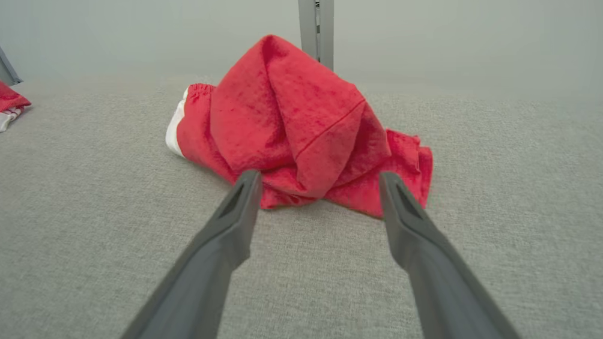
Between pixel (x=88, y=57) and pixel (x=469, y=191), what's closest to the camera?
pixel (x=469, y=191)
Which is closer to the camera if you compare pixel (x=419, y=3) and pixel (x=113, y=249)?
pixel (x=113, y=249)
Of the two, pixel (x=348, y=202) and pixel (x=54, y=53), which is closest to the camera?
pixel (x=348, y=202)
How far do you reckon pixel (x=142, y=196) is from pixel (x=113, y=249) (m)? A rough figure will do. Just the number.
0.05
